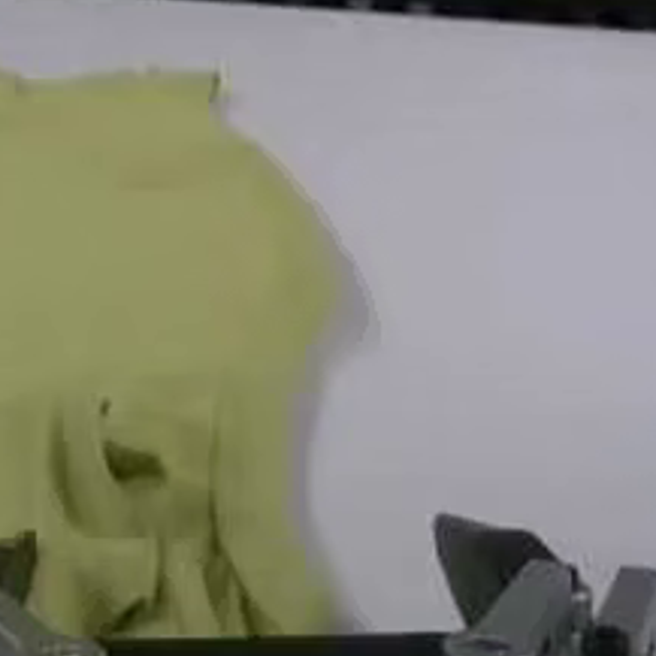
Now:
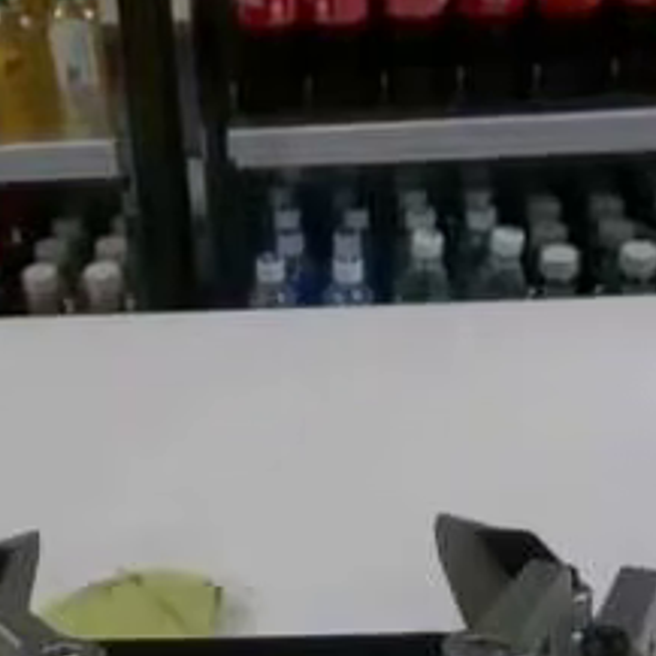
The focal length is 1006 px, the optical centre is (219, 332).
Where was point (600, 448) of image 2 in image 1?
[440, 106]
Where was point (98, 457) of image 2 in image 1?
[41, 75]
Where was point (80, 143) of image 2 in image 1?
out of view
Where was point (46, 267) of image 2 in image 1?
hidden
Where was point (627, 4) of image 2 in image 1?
out of view
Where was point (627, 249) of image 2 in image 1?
hidden
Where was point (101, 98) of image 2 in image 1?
out of view
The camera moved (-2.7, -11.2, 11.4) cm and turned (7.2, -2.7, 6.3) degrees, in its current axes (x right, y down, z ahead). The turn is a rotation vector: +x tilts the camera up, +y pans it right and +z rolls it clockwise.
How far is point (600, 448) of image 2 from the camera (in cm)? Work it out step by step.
In image 1: (440, 106)
Lens distortion: small
With the camera's turn undone = (440, 106) rotated by (-7.2, 2.7, -6.3) degrees = (466, 209)
Parallax in y = 209 − 448 = -239 px
Pixels from centre = 209 − 332 = -123 px
Depth = (focal length × move down − pixels from centre × move ahead) / parallax = (1006 × (-11.2) − (-123) × 11.4) / (-239) = (-11267.2 − (-1402.2)) / (-239) = -9865 / (-239) = 41.3 cm
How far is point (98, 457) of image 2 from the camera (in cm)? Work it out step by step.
In image 1: (41, 75)
Lens distortion: small
With the camera's turn undone = (41, 75) rotated by (-7.2, 2.7, -6.3) degrees = (73, 225)
Parallax in y = 225 − 457 = -232 px
Pixels from centre = 225 − 332 = -107 px
Depth = (focal length × move down − pixels from centre × move ahead) / parallax = (1006 × (-11.2) − (-107) × 11.4) / (-232) = (-11267.2 − (-1219.8)) / (-232) = -10047.4 / (-232) = 43.3 cm
